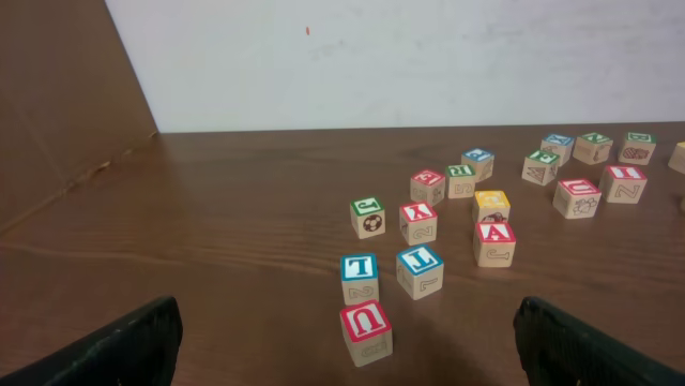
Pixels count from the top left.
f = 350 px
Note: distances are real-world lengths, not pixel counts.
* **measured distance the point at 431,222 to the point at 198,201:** 313 mm
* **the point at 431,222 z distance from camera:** 343 mm
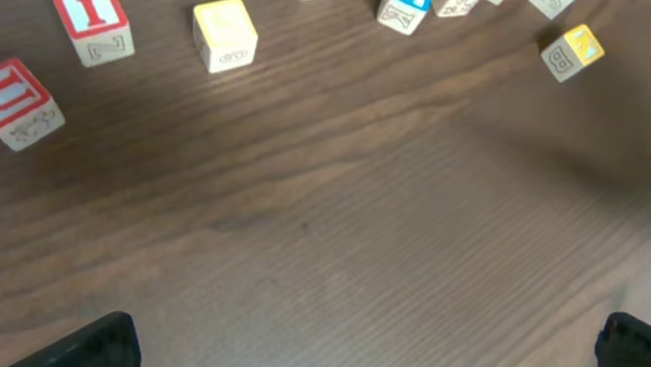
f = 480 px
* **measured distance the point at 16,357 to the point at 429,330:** 220 mm
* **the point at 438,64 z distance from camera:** 359 mm
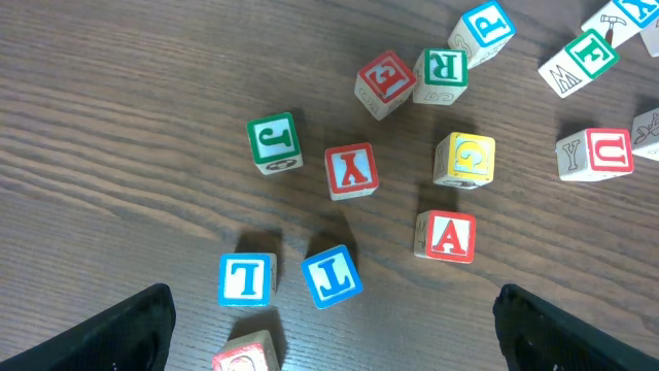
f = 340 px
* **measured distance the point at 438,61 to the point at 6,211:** 318 mm
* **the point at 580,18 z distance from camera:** 271 mm
